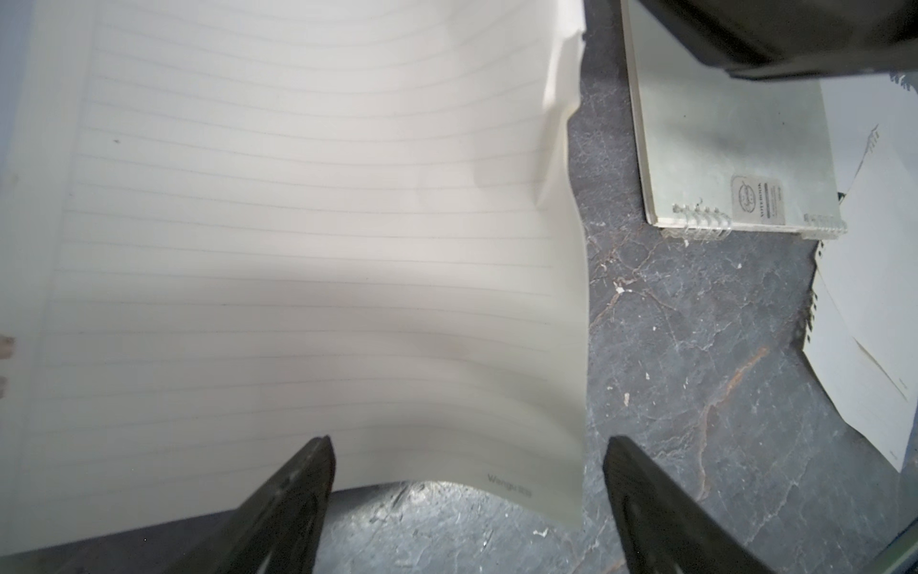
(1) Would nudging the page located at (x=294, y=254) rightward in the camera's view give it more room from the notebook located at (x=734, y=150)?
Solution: no
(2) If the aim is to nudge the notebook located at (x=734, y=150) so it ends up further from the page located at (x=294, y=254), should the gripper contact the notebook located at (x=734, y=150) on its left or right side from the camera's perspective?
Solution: left
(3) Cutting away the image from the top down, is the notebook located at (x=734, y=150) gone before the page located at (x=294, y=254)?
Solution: yes
